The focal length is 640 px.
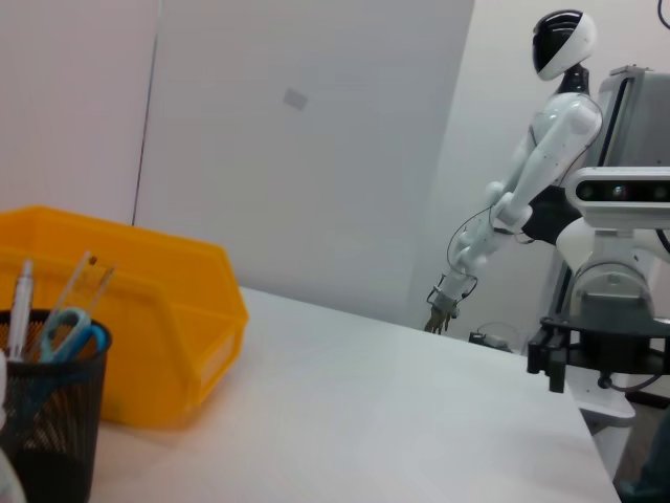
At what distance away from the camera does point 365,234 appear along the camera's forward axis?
2.830 ft

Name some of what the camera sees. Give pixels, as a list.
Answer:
- clear ruler (86,283)

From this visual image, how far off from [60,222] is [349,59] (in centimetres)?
42.1

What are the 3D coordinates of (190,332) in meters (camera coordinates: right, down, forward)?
(-0.126, 0.071, 0.582)

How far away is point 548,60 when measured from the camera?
76.47 inches

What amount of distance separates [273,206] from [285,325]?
0.187 meters

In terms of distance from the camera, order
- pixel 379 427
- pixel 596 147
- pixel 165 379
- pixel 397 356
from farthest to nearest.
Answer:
pixel 596 147 → pixel 397 356 → pixel 379 427 → pixel 165 379

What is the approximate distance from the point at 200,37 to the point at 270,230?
0.883 feet

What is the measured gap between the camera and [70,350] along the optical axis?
1.249ft

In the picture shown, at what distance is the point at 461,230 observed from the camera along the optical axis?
2.197 meters

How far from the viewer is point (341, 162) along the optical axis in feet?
2.781

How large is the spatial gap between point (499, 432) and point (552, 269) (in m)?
1.622

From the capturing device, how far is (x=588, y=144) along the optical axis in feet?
5.939

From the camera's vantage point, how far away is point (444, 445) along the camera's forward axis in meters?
0.550

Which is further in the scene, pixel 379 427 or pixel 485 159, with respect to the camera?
pixel 485 159

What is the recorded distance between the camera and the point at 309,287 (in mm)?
889

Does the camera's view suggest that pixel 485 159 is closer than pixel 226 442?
No

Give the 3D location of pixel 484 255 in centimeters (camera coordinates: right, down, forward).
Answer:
(47.2, 0.2, 193.1)
